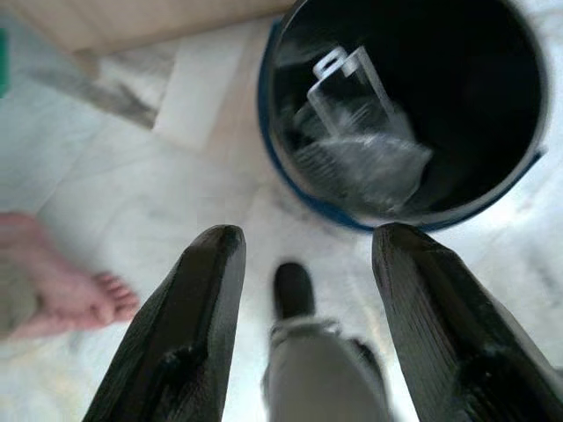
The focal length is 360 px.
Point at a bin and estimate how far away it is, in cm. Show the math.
Pixel: (268, 115)
Edge pixels: (259, 116), (546, 116)
Apparent size = 546 - 259 = 287 px
Real size: about 29.6 cm
Distance = focal length * real size / apparent size = 360 * 29.6 / 287 = 37.1 cm
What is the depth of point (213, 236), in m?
0.085
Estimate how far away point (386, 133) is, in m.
0.548
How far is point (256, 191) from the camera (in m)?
0.646
